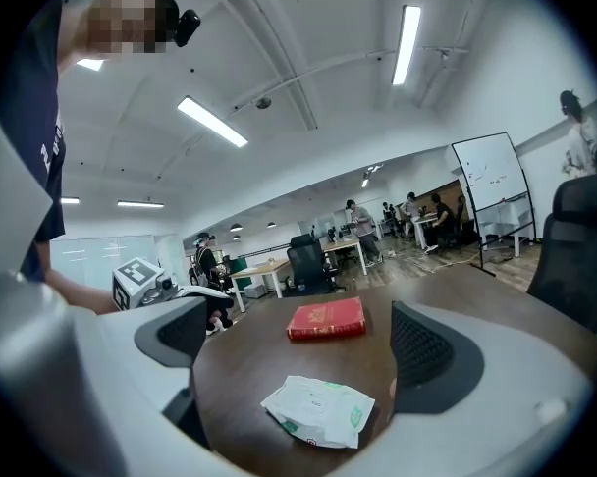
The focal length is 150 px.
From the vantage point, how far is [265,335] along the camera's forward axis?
0.578m

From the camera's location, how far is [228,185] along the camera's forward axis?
12.645 ft

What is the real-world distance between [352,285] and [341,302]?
7.943 ft

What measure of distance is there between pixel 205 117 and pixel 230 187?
8.400 ft

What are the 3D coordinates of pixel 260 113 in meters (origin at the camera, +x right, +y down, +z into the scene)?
(-0.750, -2.488, 2.355)

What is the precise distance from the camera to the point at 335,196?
5075 millimetres

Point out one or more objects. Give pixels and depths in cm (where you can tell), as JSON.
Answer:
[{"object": "book", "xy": [326, 319], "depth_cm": 51.7}, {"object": "pack", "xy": [320, 409]}]

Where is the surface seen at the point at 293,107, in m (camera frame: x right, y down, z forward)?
(-0.102, -2.652, 2.393)

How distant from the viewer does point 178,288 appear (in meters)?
0.229

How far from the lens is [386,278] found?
8.314 feet

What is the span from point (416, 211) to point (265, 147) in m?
4.558

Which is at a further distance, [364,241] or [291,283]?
[364,241]

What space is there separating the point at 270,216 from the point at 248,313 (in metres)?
4.867

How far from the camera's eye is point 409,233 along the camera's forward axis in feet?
13.870

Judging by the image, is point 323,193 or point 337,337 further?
point 323,193

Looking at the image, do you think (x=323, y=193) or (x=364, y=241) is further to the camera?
(x=323, y=193)

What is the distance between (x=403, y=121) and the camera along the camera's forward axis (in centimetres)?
231.2

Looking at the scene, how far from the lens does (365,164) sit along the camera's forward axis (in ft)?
8.976
